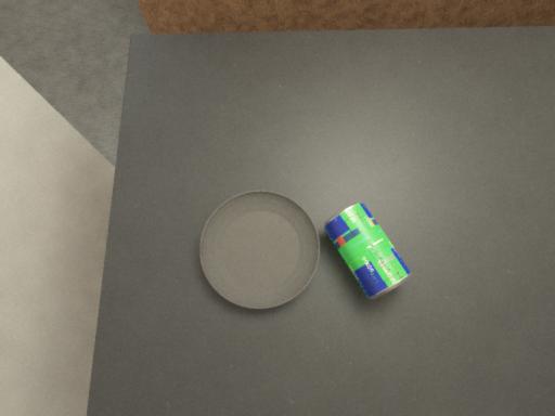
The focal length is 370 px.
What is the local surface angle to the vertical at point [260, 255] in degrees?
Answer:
90 degrees.
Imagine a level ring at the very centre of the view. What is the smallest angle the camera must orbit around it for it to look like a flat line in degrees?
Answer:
72 degrees.
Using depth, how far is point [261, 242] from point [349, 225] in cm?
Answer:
13.4 centimetres.
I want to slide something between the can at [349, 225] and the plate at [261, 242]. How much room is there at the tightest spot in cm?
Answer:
1.1 centimetres.
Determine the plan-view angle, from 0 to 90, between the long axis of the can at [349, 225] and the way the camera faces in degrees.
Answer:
30 degrees.
